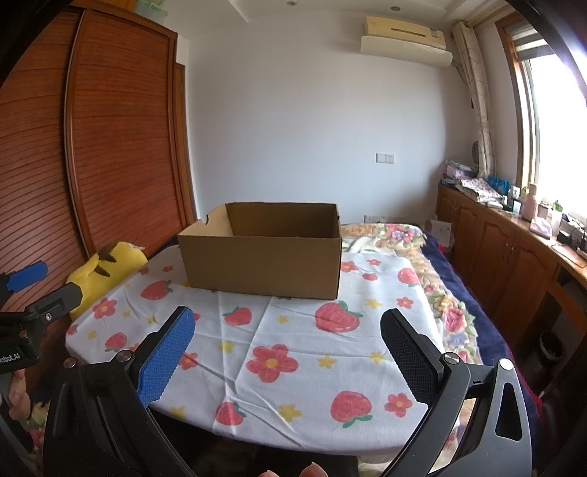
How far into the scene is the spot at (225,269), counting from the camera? The depth is 0.396m.
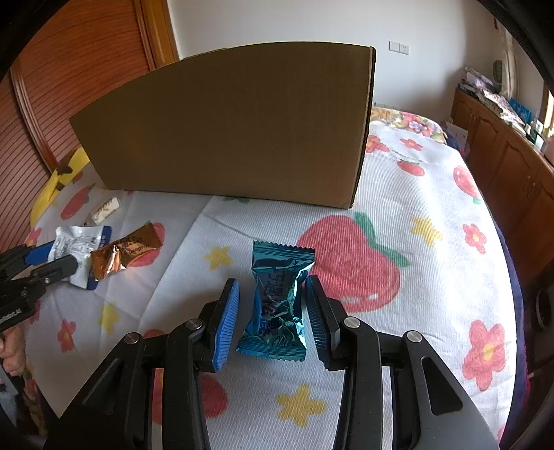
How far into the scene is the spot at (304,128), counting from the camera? The depth is 0.116m.
